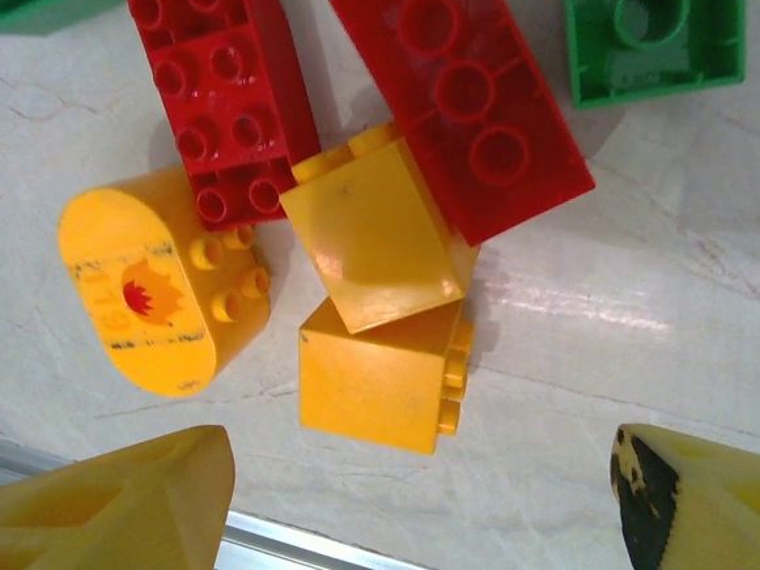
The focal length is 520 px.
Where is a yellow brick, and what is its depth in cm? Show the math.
Pixel: (385, 386)
Opposite edges: (300, 375), (466, 378)
Apparent size = √((466 − 300)² + (378 − 375)²) = 166 px
True size ≈ 4.4 cm
Distance = focal length × true size / apparent size = 520 × 4.4 / 166 = 13.8 cm
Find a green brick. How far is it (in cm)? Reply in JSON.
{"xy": [656, 8], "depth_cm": 10.5}
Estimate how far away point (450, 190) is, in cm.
11.9
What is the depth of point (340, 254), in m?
0.12
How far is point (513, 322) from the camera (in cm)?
15.2
